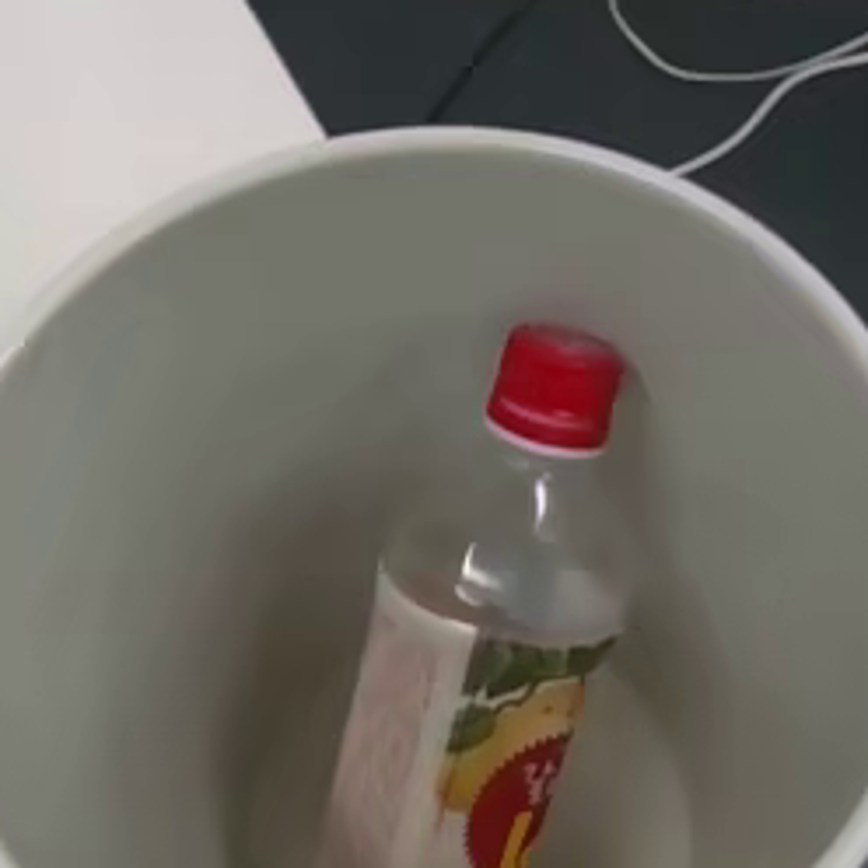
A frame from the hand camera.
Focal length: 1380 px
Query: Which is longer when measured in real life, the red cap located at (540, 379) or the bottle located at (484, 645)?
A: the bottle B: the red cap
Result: A
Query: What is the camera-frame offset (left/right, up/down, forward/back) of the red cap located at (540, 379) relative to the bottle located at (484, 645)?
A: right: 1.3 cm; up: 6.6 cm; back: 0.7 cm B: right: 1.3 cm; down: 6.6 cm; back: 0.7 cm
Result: A
